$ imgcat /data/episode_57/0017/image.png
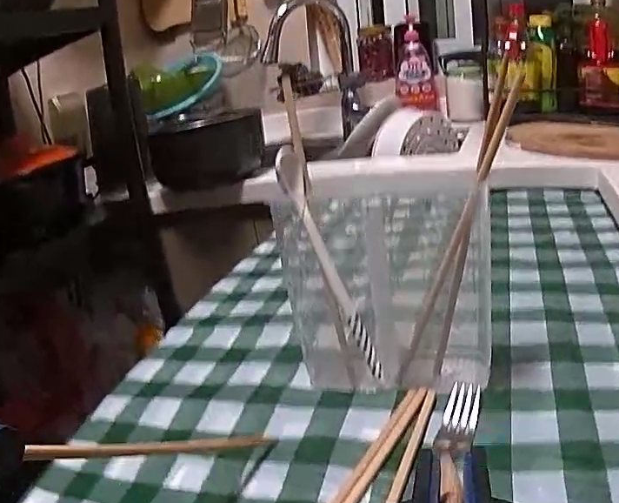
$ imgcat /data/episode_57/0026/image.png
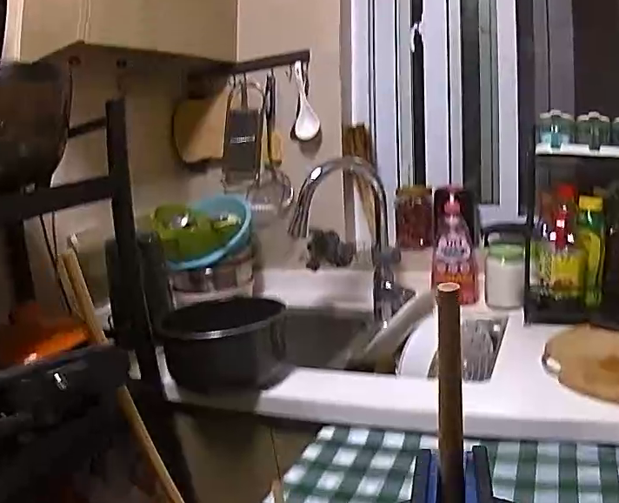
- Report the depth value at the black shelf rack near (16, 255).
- 103.6 cm.
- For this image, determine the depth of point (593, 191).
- 105.2 cm.
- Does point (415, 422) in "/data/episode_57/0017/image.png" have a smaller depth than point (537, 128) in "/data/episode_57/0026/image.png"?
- Yes.
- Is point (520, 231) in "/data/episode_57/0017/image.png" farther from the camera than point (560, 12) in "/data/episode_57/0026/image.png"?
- No.
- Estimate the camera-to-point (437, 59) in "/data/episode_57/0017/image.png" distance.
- 133.6 cm.
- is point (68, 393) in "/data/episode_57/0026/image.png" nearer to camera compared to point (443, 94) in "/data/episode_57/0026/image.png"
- Yes.
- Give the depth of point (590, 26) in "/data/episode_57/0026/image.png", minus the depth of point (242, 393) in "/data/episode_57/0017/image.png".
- 68.6 cm.
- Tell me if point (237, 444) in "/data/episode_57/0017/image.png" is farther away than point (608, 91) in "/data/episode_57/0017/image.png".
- No.
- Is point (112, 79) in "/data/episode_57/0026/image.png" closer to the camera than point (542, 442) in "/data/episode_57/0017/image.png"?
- No.
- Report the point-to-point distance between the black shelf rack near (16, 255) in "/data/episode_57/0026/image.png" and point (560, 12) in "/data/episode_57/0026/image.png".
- 136.0 cm.
